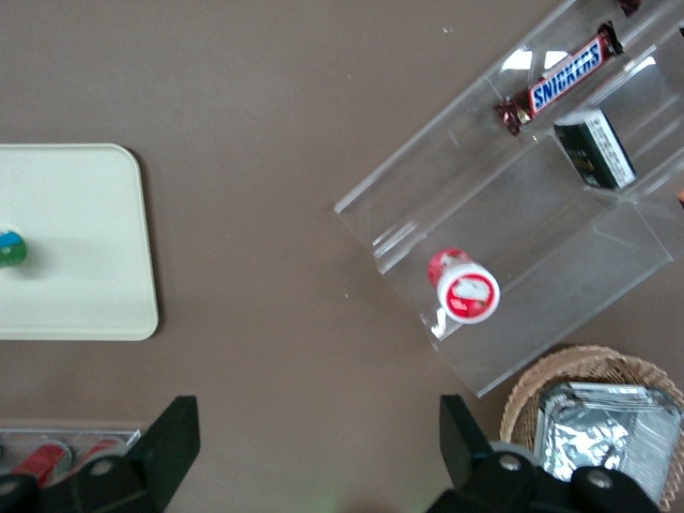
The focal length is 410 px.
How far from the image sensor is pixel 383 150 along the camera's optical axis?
1.676 feet

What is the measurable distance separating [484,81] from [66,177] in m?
0.537

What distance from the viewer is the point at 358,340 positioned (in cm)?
57.5

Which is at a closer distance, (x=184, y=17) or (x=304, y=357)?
(x=184, y=17)

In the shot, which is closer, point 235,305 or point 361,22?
point 361,22

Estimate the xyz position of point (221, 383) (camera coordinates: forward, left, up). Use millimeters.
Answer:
(597, 182, -183)

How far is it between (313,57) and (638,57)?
14.77 inches

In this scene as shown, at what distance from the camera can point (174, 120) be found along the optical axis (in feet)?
1.664

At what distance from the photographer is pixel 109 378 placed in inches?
23.58

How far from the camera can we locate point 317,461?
627mm

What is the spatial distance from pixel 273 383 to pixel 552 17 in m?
0.585

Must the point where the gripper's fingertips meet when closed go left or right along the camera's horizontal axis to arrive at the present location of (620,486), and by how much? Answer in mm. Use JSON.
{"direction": "right", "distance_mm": 68}

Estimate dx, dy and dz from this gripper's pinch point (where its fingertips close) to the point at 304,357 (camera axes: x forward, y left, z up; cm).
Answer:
(42.9, 5.1, -8.9)

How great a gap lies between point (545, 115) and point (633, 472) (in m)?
0.480

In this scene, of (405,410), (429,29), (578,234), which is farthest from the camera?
(405,410)

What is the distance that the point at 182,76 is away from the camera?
0.494 meters

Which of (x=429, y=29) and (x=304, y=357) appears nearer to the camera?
(x=429, y=29)

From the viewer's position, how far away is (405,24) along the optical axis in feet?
1.557

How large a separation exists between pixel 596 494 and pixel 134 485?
0.098 m

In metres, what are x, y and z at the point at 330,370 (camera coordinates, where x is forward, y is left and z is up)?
(0.588, 0.023, -0.162)

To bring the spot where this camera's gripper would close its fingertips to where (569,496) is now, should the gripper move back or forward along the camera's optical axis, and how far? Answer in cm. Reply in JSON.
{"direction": "back", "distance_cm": 6.4}

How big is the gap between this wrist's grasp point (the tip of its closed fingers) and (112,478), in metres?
0.076

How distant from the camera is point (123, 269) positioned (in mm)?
555

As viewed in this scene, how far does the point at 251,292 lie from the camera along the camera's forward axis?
0.561m

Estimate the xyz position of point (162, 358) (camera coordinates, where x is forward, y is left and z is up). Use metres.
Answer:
(0.589, 0.264, -0.146)

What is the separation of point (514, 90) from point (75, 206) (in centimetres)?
57.4

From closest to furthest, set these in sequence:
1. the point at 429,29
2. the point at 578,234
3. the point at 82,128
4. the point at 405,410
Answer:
the point at 578,234 → the point at 429,29 → the point at 82,128 → the point at 405,410
